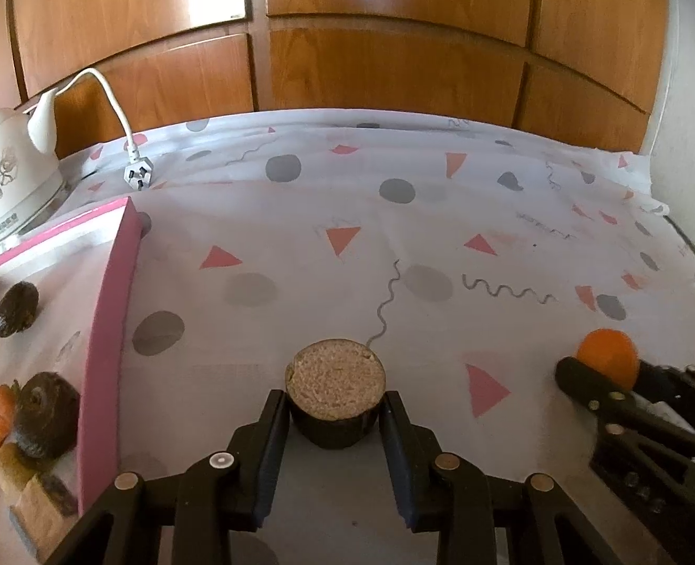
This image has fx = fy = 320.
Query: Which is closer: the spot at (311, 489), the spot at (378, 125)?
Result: the spot at (311, 489)
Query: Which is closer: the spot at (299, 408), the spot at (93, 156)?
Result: the spot at (299, 408)
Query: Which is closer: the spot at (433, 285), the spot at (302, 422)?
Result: the spot at (302, 422)
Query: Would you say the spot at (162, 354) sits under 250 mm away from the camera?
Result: yes
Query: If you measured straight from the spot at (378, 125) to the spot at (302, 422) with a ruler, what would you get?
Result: about 385 mm
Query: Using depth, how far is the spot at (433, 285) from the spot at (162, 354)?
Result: about 151 mm
